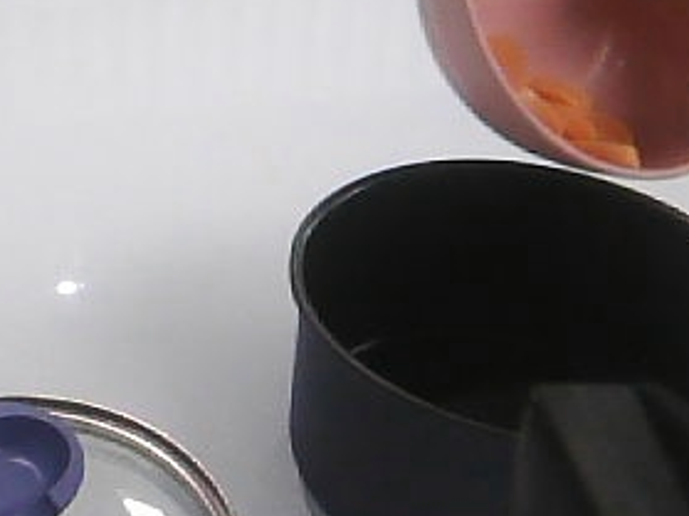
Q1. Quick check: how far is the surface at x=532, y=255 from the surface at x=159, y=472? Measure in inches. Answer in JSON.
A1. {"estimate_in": 7.1}

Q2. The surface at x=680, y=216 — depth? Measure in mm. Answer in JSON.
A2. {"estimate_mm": 488}

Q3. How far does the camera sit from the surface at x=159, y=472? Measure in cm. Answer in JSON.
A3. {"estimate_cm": 46.4}

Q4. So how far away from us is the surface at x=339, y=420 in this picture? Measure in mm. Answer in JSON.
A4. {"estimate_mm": 417}

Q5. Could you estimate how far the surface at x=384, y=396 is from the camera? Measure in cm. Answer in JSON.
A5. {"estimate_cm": 39.0}

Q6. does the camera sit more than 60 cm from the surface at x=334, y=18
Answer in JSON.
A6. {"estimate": true}

